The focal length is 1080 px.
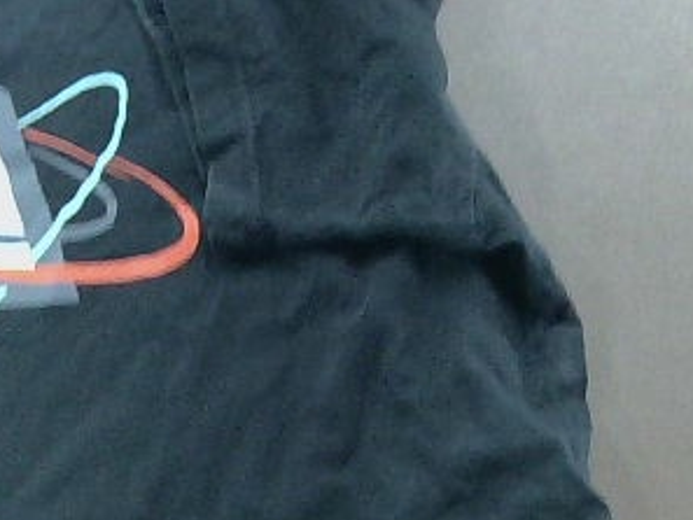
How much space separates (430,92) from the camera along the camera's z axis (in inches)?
17.65

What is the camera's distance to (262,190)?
0.451 meters

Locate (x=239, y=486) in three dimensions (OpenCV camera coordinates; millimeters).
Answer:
(-41, 86, 402)

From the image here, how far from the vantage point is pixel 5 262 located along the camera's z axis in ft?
1.507

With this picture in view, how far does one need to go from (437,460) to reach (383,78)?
0.162m

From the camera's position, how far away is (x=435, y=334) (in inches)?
16.16

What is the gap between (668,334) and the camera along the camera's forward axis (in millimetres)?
399

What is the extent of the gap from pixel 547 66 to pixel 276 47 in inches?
4.51

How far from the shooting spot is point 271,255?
43.8cm

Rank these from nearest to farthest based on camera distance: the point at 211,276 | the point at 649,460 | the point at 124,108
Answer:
the point at 649,460 → the point at 211,276 → the point at 124,108

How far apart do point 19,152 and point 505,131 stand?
212 mm

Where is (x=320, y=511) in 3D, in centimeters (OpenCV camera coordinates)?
(-0.9, 9.3, 39.3)

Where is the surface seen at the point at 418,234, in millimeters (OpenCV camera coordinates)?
(28, -10, 425)

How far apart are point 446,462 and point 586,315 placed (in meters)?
0.076

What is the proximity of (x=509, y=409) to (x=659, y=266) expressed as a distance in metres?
0.079

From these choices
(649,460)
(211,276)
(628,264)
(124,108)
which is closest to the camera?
(649,460)

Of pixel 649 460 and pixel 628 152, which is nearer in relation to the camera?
pixel 649 460

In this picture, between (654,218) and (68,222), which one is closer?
(654,218)

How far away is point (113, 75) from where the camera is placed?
0.488 metres

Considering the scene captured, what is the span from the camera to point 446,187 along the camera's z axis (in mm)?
431

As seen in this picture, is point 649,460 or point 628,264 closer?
point 649,460

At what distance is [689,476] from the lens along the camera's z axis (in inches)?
14.86

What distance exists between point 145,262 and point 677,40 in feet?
0.758
